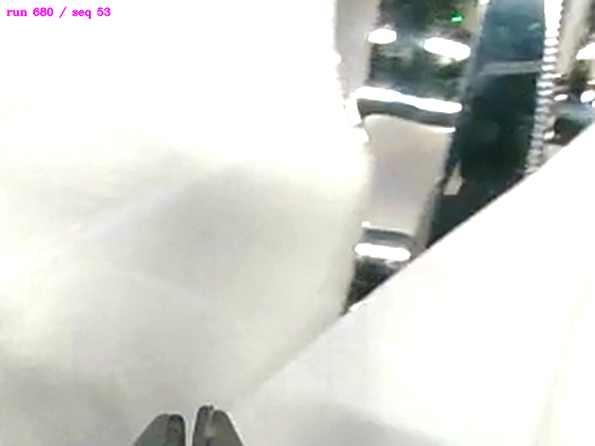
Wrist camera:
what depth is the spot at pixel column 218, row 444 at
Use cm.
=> 12.1
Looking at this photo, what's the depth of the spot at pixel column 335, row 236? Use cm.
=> 19.9
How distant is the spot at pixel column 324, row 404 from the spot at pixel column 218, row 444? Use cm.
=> 8.1
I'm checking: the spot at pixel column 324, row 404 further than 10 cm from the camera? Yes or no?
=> Yes
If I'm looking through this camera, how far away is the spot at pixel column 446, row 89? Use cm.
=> 18.8
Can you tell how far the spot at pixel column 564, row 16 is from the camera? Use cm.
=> 18.7
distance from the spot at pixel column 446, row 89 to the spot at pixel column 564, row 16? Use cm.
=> 2.7
